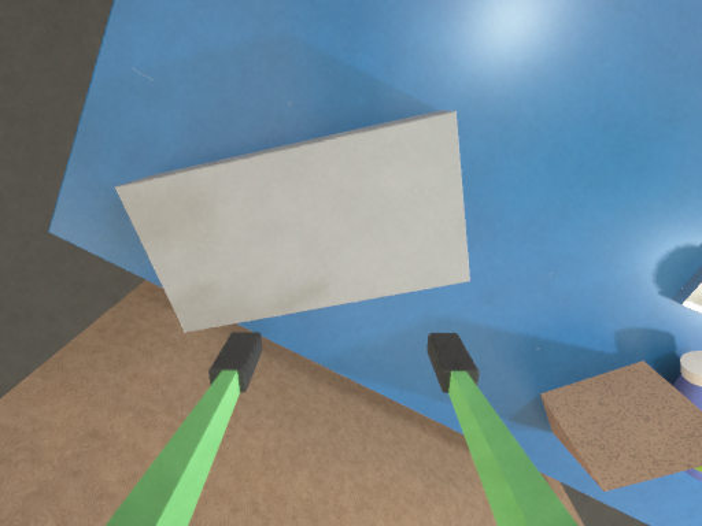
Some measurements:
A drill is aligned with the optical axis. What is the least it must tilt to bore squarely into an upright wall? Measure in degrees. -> 66
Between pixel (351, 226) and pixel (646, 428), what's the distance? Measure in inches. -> 11.2
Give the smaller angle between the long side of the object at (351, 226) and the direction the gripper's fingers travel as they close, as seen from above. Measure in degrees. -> 13
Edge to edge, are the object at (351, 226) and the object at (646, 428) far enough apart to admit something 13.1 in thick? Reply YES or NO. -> NO
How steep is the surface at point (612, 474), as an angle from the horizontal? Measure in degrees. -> 90
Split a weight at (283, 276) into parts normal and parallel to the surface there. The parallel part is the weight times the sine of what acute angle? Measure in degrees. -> 0
